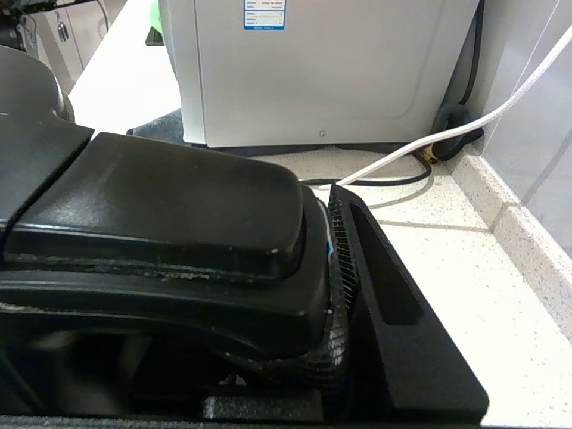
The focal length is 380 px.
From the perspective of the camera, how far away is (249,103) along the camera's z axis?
49.1 centimetres

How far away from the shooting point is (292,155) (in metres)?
0.561

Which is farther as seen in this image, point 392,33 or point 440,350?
point 392,33

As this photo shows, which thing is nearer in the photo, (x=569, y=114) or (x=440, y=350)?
(x=440, y=350)

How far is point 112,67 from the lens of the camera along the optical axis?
785mm

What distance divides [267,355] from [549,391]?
370 millimetres

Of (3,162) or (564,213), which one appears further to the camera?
(564,213)

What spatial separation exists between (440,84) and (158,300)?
54.9 cm

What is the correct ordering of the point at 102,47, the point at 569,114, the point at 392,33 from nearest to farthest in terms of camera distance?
1. the point at 569,114
2. the point at 392,33
3. the point at 102,47

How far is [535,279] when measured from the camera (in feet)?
1.343

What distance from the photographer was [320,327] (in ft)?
0.229

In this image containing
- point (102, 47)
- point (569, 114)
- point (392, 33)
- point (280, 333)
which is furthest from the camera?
point (102, 47)

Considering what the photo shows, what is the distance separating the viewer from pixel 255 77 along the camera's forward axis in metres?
0.470

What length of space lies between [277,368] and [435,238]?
16.95 inches

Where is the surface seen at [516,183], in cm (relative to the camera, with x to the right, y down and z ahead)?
(26.2, -3.5, 45.6)

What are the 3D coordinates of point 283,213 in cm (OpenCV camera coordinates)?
(-0.1, 0.0, 7.4)

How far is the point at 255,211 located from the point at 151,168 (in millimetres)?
23

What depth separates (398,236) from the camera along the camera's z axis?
1.521 ft

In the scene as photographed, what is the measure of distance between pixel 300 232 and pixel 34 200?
0.157ft

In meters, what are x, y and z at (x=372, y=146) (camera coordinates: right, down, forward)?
(0.125, -0.099, 0.576)

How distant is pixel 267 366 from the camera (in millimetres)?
70

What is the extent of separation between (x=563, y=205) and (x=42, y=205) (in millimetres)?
455

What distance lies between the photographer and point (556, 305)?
383 millimetres
